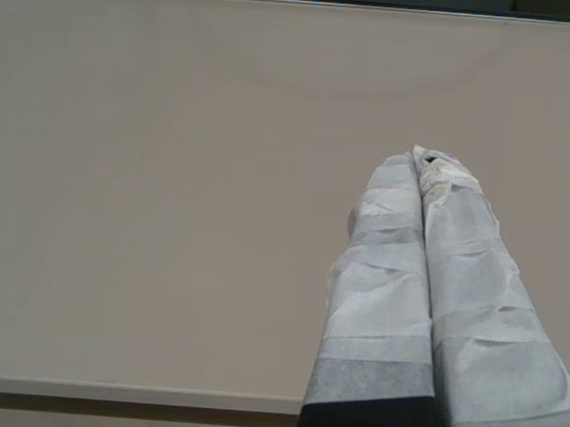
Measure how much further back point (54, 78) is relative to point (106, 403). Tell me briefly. About 116 millimetres.
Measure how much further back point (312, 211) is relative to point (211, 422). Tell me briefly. About 52 millimetres.
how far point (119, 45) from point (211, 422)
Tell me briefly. Close to 239 millimetres.
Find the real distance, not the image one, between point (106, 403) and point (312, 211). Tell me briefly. Roughly 119 millimetres in a straight line.
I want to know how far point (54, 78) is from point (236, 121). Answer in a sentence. It's about 111 millimetres.
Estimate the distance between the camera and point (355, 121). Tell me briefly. Roughly 321 millimetres.
